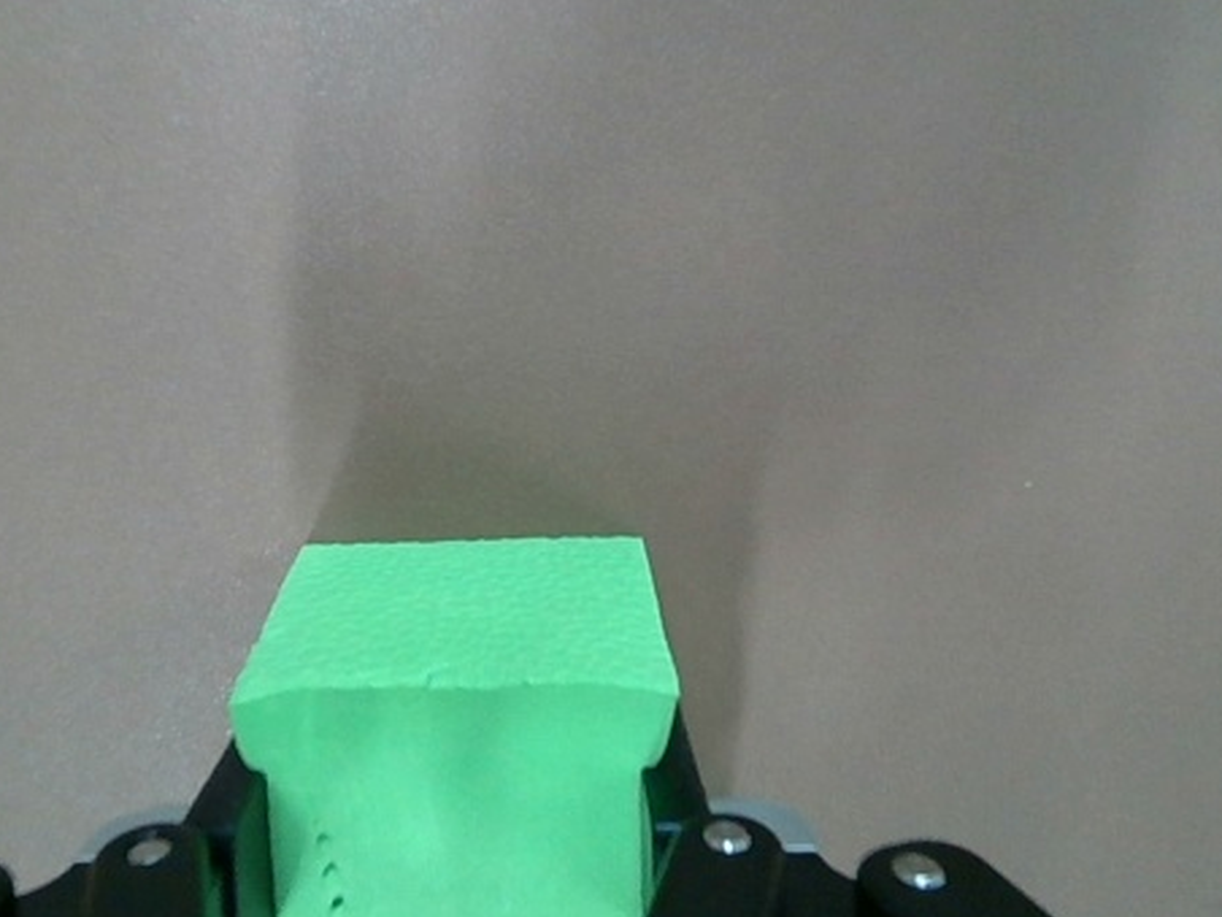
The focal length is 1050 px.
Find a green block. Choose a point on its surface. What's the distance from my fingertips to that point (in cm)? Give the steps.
Where the fingertips would meet: pixel (464, 745), depth ≈ 16.4 cm
Green block: pixel (452, 704), depth ≈ 12.5 cm
Ahead = object depth − fingertip depth = 12.5 − 16.4 = -3.9 cm
Right of the fingertips ≈ 0.1 cm
Down from the fingertips ≈ -1.9 cm
Straight-line distance = √(ahead² + right² + down²) = √((-3.9)² + 0.1² + (-1.9)²) = 4.3 cm
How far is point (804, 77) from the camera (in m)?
0.177
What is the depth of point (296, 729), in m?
0.126
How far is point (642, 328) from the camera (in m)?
0.183
